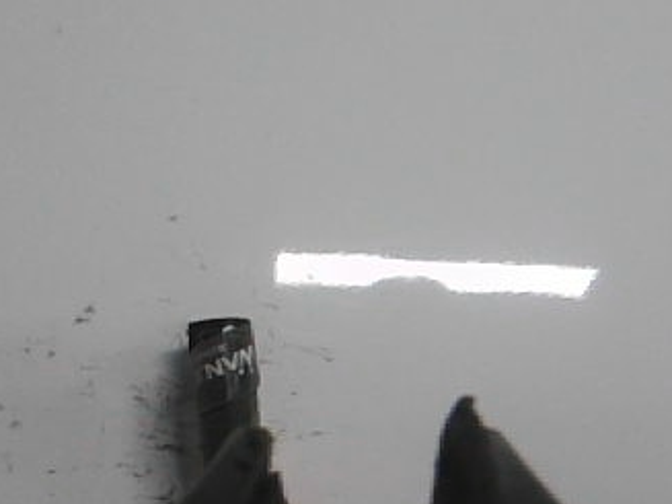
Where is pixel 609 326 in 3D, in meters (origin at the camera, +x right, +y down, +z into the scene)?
(0.096, 0.026, 0.351)

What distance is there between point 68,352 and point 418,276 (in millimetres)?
117

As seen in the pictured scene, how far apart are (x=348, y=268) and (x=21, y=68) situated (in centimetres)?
12.3

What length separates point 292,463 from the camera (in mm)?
336

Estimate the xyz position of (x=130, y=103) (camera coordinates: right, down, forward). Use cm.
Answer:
(-6.7, -4.8, 33.3)

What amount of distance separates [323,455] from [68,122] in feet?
0.451

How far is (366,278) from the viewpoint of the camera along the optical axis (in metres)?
0.340

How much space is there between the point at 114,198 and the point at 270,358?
0.073 metres

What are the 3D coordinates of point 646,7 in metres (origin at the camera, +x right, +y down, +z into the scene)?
(0.109, -0.086, 0.355)

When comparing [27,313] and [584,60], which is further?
[584,60]

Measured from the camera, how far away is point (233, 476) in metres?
0.104

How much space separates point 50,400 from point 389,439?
112mm

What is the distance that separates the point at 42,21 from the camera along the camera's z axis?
330 mm

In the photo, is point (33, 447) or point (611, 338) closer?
point (33, 447)

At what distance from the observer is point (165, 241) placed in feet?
1.092

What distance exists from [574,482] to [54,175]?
0.204 metres

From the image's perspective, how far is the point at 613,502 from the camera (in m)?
0.350

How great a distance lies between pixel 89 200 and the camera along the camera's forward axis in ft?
1.083

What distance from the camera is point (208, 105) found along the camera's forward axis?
336mm

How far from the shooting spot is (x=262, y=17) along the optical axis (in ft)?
1.110

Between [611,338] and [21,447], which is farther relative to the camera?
[611,338]
